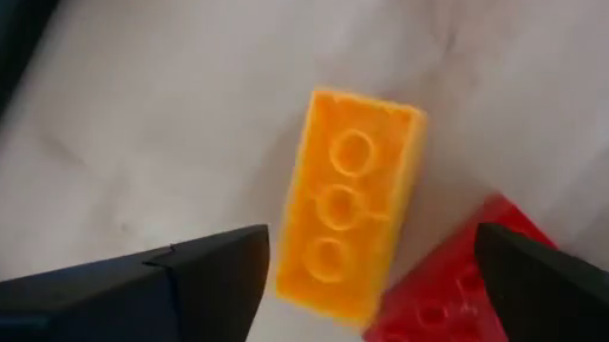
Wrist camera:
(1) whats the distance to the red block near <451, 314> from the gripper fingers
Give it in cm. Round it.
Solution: I'd put it at 3 cm.
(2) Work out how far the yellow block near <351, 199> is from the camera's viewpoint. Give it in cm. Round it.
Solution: About 11 cm.
